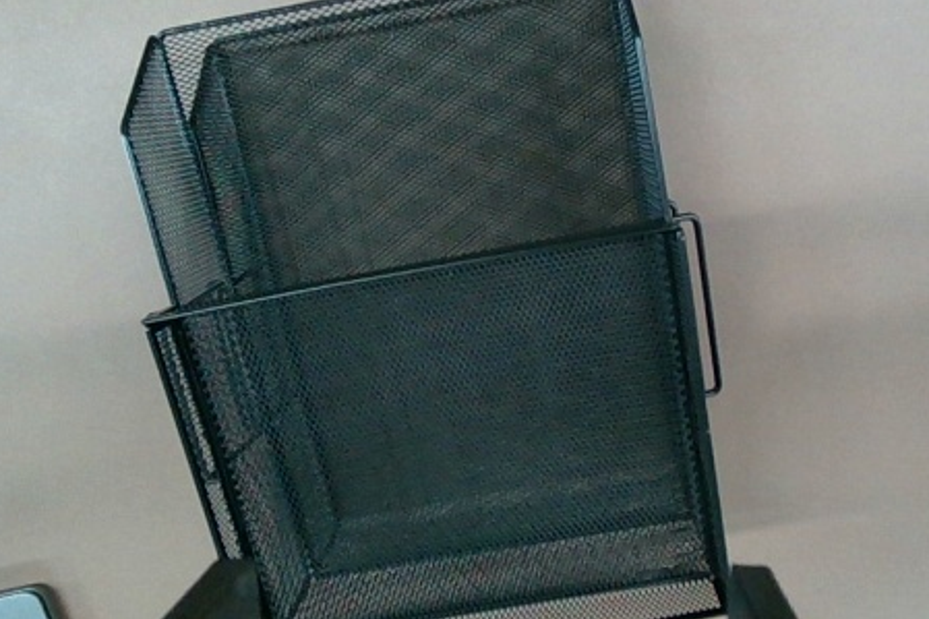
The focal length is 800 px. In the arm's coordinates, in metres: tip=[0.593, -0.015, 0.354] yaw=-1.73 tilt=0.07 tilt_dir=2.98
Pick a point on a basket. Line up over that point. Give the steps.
Basket: at (427, 342)
Spot straight below the gripper: (531, 281)
Gap right in the picture ≈ -0.068 m
Gap up in the picture ≈ -0.039 m
Picture right, in the arm's axes = (cos(yaw), sin(yaw)) = (cos(-1.73), sin(-1.73)) = (-0.159, -0.987)
Picture up, in the arm's axes = (-sin(yaw), cos(yaw)) = (0.987, -0.159)
Move = gap right × picture right + gap up × picture up = -0.068 × (-0.159, -0.987) + (-0.039) × (0.987, -0.159) = (-0.028, 0.073) m
Target = tip + move = (0.593, -0.015) + (-0.028, 0.073) = (0.565, 0.058) m
Length of the move = √((-0.028)² + 0.073²) = 0.078 m
Lined up to begin with (within 0.02 m)? 0.078 ≥ 0.02, so no
